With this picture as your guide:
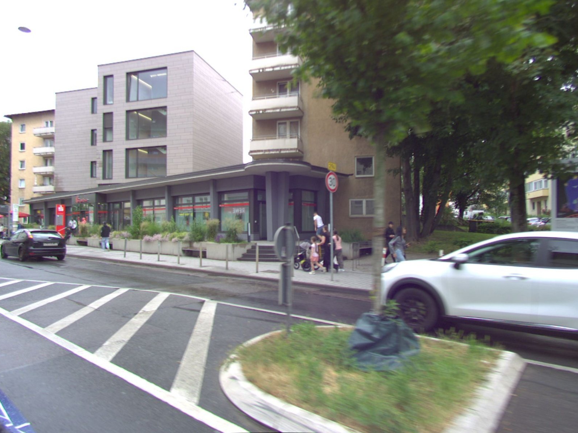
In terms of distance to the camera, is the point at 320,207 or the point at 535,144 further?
the point at 320,207

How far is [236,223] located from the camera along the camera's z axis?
669 inches

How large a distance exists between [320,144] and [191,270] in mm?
14019

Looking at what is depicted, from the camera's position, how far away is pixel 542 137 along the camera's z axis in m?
9.07

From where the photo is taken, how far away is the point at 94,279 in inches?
416

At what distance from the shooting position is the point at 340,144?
23930mm

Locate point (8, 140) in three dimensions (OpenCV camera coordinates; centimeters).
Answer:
(-4640, -1213, 5819)

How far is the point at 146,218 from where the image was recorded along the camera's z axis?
22462mm

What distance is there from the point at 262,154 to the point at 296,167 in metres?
5.66

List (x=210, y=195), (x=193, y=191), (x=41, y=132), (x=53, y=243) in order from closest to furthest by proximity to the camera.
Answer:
(x=53, y=243), (x=210, y=195), (x=193, y=191), (x=41, y=132)

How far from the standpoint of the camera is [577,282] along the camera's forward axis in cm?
431

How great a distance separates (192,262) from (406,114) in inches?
565

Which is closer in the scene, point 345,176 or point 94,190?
point 345,176

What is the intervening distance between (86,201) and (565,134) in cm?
3478

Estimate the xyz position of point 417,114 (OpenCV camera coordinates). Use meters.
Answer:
(1.19, -0.92, 3.37)

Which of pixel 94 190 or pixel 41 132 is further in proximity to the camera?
pixel 41 132

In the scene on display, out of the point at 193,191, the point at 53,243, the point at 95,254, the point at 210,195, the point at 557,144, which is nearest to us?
the point at 557,144

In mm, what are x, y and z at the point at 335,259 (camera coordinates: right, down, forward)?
(1529, 1394, 12082)

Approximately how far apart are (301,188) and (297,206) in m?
1.06

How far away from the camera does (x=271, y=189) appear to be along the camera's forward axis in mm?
19954

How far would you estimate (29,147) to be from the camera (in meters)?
53.2

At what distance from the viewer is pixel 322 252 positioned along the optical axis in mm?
11882

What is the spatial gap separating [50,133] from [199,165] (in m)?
32.0
